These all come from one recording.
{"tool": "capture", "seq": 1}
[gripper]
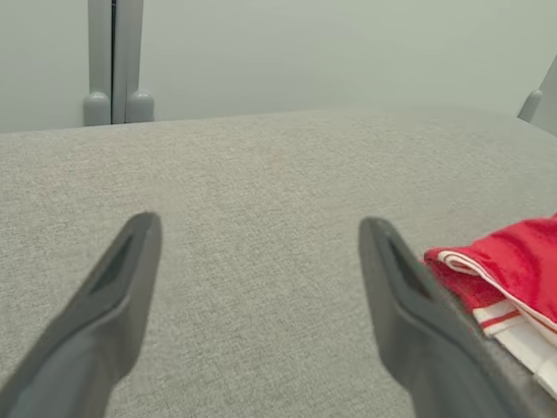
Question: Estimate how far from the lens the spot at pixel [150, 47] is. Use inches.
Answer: 28.5 inches

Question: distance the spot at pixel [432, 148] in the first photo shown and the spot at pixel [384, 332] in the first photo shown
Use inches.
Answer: 16.6 inches

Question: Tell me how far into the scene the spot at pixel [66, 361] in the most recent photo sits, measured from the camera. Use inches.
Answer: 2.7 inches

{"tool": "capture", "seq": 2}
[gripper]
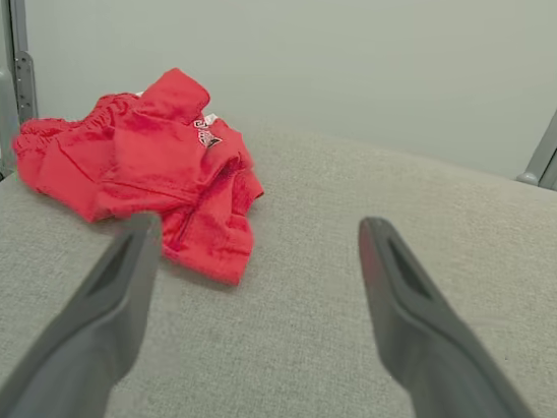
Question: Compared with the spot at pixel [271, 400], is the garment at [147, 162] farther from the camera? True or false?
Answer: true

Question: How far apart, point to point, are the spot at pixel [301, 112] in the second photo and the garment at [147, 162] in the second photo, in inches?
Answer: 23.0 inches

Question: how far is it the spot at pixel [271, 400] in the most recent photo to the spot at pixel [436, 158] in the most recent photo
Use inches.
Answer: 28.9 inches

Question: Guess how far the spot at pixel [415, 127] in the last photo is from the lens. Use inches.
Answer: 35.0 inches

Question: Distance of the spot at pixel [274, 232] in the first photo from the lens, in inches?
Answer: 12.4 inches

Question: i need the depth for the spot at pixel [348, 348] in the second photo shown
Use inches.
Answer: 11.7 inches

